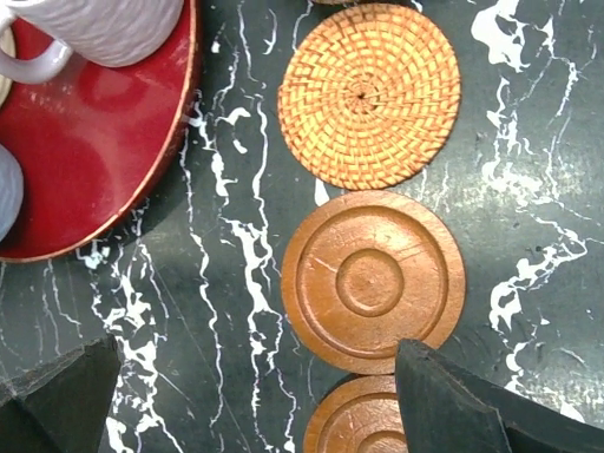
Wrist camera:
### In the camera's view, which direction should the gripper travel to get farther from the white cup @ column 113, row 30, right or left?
Right

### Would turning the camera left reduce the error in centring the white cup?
Yes

